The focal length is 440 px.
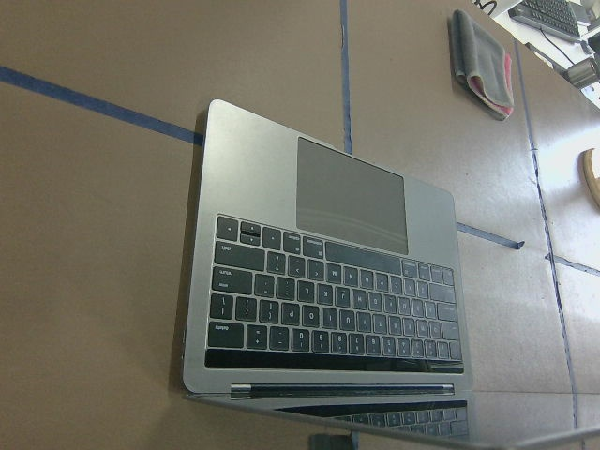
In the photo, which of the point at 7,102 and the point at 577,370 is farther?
the point at 577,370

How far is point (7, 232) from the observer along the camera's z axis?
0.243 m

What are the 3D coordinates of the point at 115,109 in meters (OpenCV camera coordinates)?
(-0.127, -0.081, 0.299)

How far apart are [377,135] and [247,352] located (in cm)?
27.3

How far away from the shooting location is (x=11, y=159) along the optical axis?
0.253 metres

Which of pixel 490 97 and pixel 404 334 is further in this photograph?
pixel 490 97

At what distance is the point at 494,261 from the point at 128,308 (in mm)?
438

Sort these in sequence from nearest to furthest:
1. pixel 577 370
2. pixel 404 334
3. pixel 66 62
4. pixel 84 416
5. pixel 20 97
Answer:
1. pixel 84 416
2. pixel 20 97
3. pixel 66 62
4. pixel 404 334
5. pixel 577 370

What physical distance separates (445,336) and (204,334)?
25.7 centimetres

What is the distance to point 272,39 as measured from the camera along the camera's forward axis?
40.7 centimetres

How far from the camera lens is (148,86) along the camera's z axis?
0.318 m

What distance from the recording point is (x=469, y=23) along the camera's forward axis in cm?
62.1

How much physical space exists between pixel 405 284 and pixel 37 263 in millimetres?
304

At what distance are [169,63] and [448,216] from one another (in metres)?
0.330

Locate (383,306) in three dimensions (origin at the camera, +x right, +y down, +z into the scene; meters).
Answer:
(0.075, 0.071, 0.393)

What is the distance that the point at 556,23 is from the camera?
3.603 ft

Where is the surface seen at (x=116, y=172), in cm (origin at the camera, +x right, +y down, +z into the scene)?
(-12.1, -3.6, 28.8)

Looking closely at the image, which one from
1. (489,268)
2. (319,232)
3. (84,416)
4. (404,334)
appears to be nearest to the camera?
(84,416)

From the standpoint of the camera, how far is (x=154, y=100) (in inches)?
12.51

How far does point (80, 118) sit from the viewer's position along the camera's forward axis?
0.283 m

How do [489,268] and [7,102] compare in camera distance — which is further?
[489,268]

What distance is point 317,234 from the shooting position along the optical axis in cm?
36.8

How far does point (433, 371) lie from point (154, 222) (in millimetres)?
287
